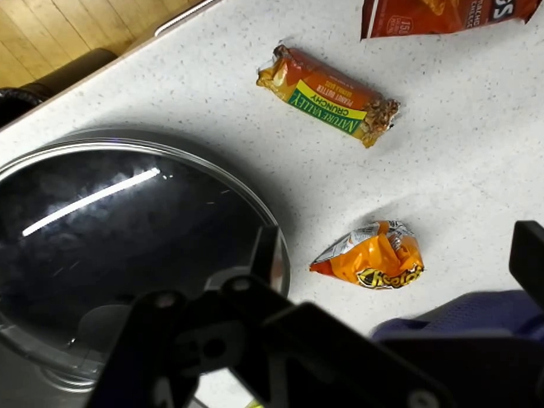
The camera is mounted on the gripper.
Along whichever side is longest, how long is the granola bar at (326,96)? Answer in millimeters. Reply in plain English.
The longest measurement of the granola bar at (326,96) is around 116 millimeters.
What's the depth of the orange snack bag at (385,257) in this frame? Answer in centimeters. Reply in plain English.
Looking through the camera, the orange snack bag at (385,257) is about 42.2 centimeters away.
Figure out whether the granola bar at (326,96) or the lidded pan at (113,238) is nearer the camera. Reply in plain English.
Of the granola bar at (326,96) and the lidded pan at (113,238), the one nearer the lens is the granola bar.
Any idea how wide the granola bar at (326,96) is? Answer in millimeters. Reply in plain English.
From the image, the width of the granola bar at (326,96) is estimated at 44 millimeters.
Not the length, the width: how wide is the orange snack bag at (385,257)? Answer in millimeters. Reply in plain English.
The physical width of the orange snack bag at (385,257) comes out to 65 millimeters.
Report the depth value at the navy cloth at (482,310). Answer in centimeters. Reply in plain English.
Relative to the camera, the navy cloth at (482,310) sits at a depth of 53.4 centimeters.
